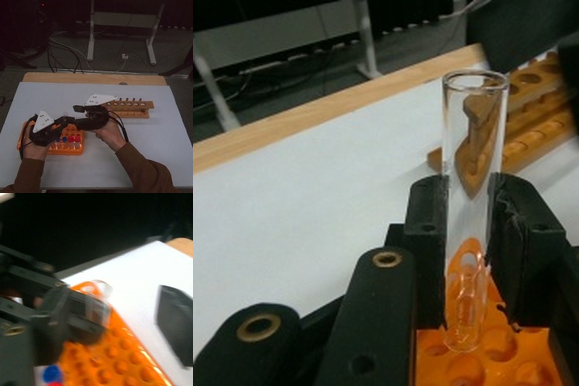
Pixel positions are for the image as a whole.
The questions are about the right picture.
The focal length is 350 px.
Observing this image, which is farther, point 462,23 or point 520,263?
point 462,23

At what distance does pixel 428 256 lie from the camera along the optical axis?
0.251 feet

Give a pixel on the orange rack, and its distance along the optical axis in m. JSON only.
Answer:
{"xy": [473, 362], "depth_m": 0.162}

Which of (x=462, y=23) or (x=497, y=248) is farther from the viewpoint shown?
(x=462, y=23)

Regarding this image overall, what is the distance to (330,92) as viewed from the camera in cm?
188.3

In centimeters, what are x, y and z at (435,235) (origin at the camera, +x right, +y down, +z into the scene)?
(1.1, 0.9, 7.5)

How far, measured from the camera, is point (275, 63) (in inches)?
84.77

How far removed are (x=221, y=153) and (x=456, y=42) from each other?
83.82 inches

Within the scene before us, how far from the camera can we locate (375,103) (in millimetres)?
455

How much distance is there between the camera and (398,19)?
237.3cm

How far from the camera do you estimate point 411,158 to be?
0.363m

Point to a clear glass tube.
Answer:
[471,201]

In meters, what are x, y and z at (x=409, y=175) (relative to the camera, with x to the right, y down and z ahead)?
(0.024, -0.016, 0.343)

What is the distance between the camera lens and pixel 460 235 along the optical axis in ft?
0.280

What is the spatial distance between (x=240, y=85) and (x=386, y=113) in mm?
1792

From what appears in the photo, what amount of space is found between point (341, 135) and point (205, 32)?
4.627ft

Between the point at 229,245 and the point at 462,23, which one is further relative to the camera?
the point at 462,23

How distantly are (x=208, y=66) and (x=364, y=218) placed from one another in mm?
1534

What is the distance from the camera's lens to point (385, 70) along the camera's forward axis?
2.027m
